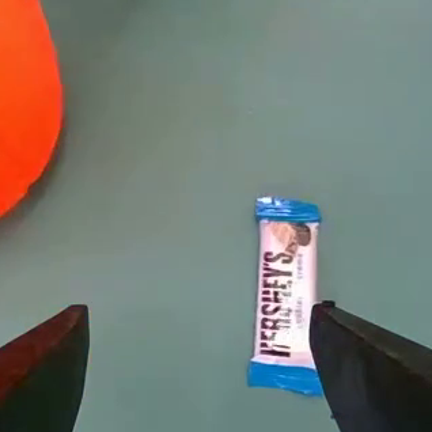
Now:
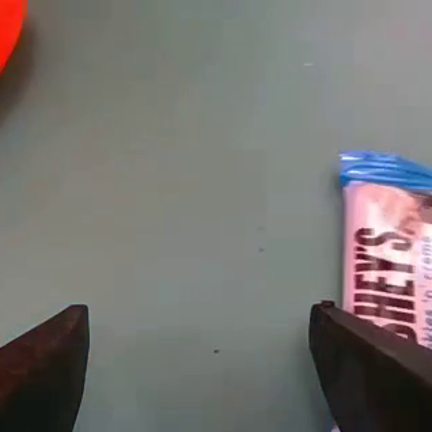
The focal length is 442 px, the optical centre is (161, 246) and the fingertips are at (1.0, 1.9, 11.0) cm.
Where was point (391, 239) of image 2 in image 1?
[282, 257]
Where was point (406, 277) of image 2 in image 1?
[288, 279]
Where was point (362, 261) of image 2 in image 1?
[266, 271]
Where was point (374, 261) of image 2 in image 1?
[272, 271]
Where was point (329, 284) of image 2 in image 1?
[251, 284]
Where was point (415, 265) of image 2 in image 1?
[293, 271]
